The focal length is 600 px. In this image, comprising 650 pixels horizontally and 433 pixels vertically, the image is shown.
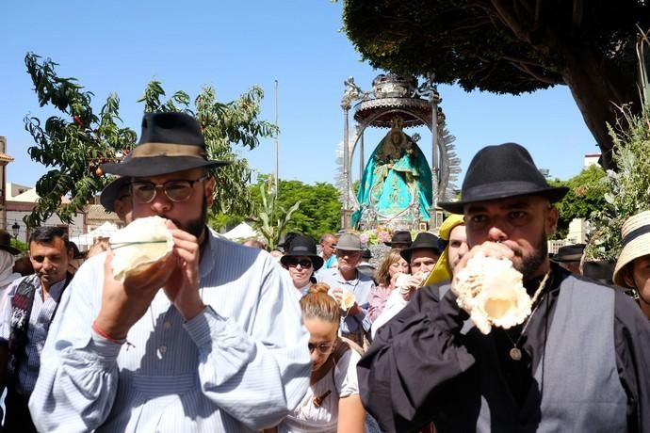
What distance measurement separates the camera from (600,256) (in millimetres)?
4820

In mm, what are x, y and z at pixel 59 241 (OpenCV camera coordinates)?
(-2061, 194, 4676)

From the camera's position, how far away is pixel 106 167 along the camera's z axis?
2.33 metres

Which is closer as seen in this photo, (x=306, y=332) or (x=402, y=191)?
(x=306, y=332)

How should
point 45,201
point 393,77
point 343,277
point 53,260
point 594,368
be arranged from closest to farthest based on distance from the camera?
point 594,368 < point 53,260 < point 343,277 < point 45,201 < point 393,77

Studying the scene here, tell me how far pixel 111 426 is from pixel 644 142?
12.1 feet

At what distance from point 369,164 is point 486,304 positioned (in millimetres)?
21549

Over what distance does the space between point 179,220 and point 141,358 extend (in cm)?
49

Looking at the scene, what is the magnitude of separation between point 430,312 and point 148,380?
994 millimetres

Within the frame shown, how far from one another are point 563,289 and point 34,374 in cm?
366

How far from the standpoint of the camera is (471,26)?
12.7 meters

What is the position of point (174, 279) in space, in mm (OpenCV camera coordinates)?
(-483, 201, 1935)

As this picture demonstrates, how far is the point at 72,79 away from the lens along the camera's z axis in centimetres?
1243

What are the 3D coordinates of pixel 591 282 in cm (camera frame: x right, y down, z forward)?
(97, 24, 219)

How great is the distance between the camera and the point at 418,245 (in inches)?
223

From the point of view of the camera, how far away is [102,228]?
12.6m

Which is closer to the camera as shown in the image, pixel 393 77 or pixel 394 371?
pixel 394 371

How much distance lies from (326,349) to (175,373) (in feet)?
4.43

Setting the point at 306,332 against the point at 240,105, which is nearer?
the point at 306,332

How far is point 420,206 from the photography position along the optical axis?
22.5 meters

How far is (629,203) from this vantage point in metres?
4.09

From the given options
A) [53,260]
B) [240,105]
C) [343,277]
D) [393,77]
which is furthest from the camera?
[393,77]

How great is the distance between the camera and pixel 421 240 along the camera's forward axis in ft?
18.8
